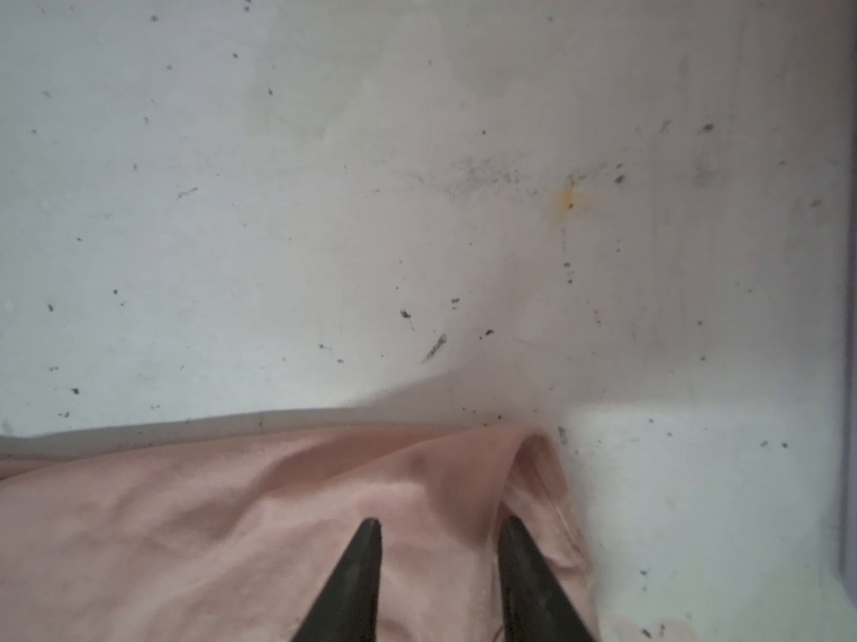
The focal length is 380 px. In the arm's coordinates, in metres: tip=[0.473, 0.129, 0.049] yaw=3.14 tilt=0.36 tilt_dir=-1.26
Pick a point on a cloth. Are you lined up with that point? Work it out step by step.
Cloth: pixel (201, 521)
Where the gripper would land: (448, 466)
Gap right in the picture ≈ -0.087 m
Gap up in the picture ≈ -0.020 m
Picture right, in the arm's axes = (cos(yaw), sin(yaw)) = (cos(3.14), sin(3.14)) = (-1.000, 0.002)
Picture up, in the arm's axes = (-sin(yaw), cos(yaw)) = (-0.002, -1.000)
Move = gap right * picture right + gap up * picture up = -0.087 * (-1.000, 0.002) + (-0.020) * (-0.002, -1.000) = (0.087, 0.020) m
New position = tip + move = (0.473, 0.129) + (0.087, 0.020) = (0.560, 0.149) m
Distance to move = sqrt(0.087^2 + 0.020^2) = 0.089 m
Lined up (within 0.02 m)? 0.089 >= 0.02, so no
